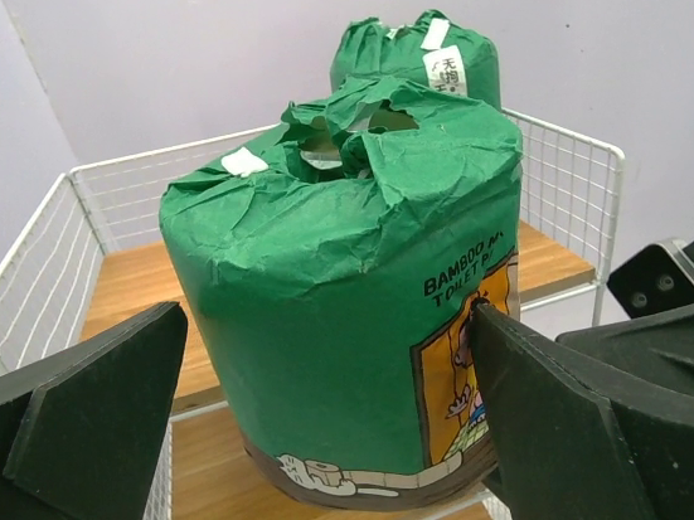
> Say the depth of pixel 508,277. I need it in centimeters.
14.5
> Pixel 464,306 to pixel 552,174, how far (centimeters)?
19.8
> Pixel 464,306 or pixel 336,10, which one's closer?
pixel 464,306
